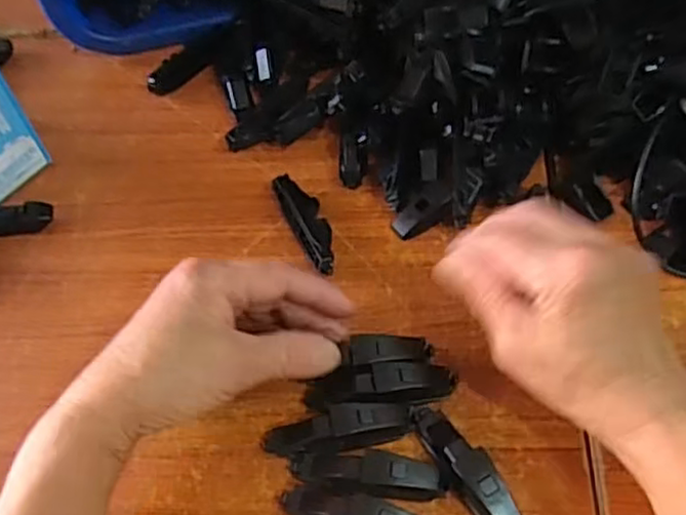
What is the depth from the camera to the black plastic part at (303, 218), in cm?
44.0
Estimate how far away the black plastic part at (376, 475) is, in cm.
35.9
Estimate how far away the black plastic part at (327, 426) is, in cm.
37.4
